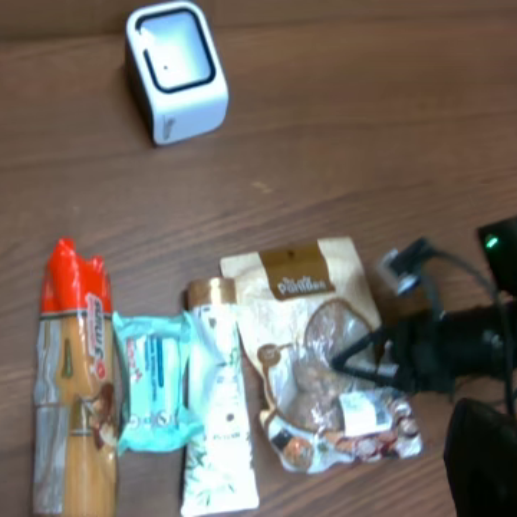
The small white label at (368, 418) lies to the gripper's right.
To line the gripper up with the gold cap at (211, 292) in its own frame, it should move 0.017 m to the right and 0.151 m down.
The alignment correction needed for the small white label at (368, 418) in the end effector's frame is 0.179 m to the right and 0.284 m down.
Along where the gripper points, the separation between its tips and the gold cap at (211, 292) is 0.315 m.
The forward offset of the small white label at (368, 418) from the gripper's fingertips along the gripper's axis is 0.286 m.
